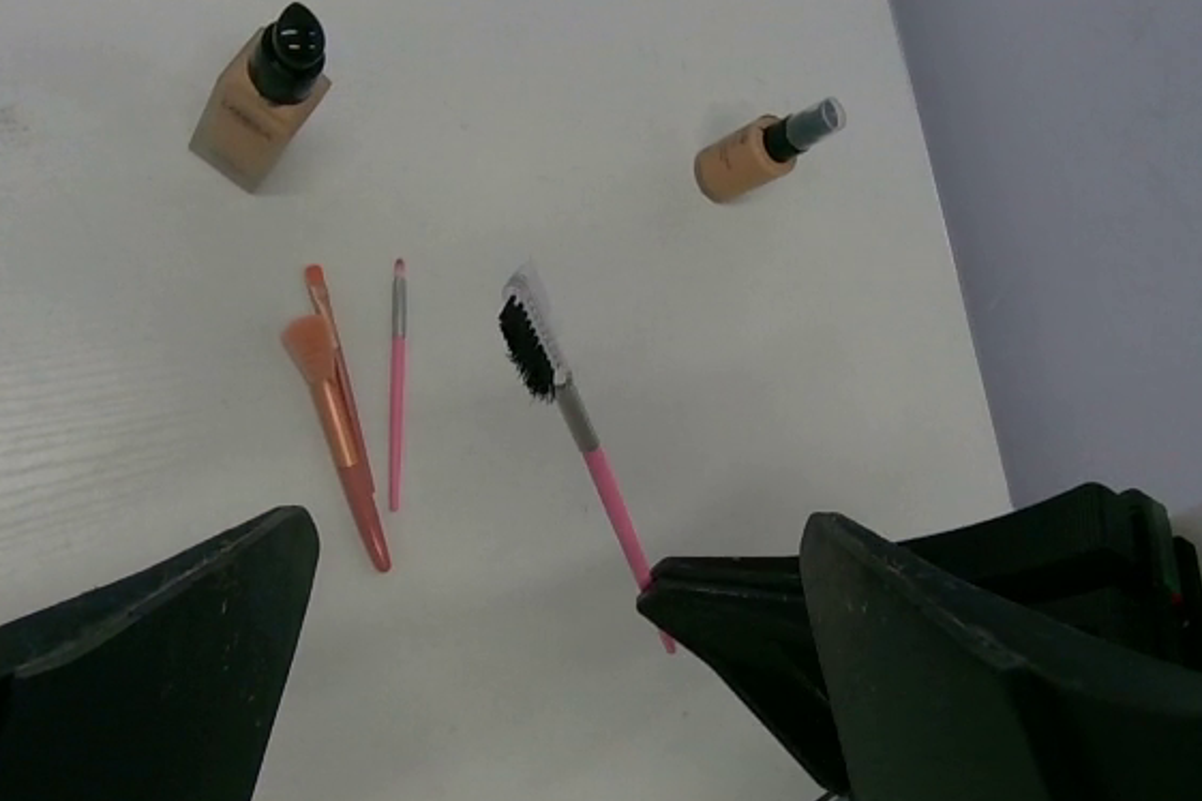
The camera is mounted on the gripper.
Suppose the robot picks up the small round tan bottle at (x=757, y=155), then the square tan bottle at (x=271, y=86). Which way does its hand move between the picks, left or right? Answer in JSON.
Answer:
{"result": "left"}
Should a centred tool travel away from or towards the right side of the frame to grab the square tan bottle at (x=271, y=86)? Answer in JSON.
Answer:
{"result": "away from"}
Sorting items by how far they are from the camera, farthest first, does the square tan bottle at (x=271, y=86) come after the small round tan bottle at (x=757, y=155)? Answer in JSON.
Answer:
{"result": "yes"}
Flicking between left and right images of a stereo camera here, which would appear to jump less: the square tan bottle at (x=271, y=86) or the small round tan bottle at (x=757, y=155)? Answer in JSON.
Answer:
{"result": "the small round tan bottle"}
